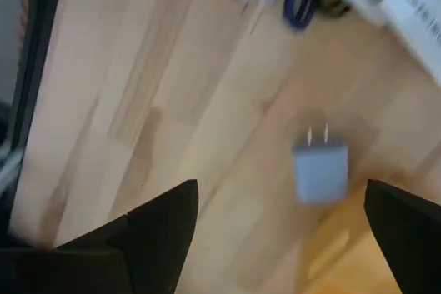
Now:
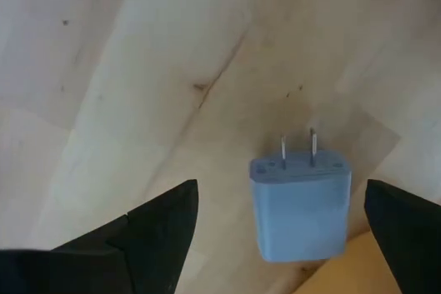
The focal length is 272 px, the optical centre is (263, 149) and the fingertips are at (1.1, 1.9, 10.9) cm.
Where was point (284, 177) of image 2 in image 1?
[311, 151]
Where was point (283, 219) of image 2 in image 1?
[310, 177]
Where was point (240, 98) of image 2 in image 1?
[286, 110]
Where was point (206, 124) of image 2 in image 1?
[268, 124]
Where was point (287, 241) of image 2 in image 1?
[314, 189]
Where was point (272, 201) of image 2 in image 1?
[304, 165]
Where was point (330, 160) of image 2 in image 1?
[337, 143]
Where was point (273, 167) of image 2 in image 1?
[305, 148]
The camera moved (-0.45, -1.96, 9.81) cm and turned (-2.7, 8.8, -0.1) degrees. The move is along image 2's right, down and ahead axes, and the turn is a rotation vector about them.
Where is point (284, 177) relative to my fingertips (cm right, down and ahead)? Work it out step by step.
Same point in image 1: (311, 151)
Lens distortion: small
Corrected for the turn = (311, 151) rotated by (2.7, -8.8, 0.1) degrees = (269, 138)
Parallax in y = 138 - 177 = -39 px
Pixels from centre = 138 - 149 = -11 px
Depth = (focal length × move down - pixels from centre × move ahead) / parallax = (272 × (-1.96) - (-11) × 9.81) / (-39) = (-533.12 - (-107.91)) / (-39) = -425.21 / (-39) = 10.9 cm
Right of the camera = (x - centre x) × depth / focal length = (284 - 263) × 10.9 / 272 = 0.8 cm
Down from the camera = (y - centre y) × depth / focal length = (177 - 149) × 10.9 / 272 = 1.1 cm
From the fingertips = (right, down, depth) - fingertips = (0.8, 1.1, 10.9) - (1.1, 1.9, 10.9) = (-0.3, -0.8, 0.0) cm
Between the fingers? yes
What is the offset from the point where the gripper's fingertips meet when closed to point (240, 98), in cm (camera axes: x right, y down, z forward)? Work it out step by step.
Same point in image 1: (286, 110)
Lens distortion: small
Corrected for the turn = (286, 110) rotated by (2.7, -8.8, 0.1) degrees = (244, 97)
Parallax in x = 244 - 240 = 4 px, too small to triangulate
Depth by eye ≈ 11.9 cm
Right of the camera = (x - centre x) × depth / focal length = (240 - 263) × 11.9 / 272 = -1.0 cm
Down from the camera = (y - centre y) × depth / focal length = (98 - 149) × 11.9 / 272 = -2.2 cm
From the fingertips = (right, down, depth) - fingertips = (-1.0, -2.2, 11.9) - (1.1, 1.9, 10.9) = (-2.1, -4.1, 1.0) cm
Between the fingers? no
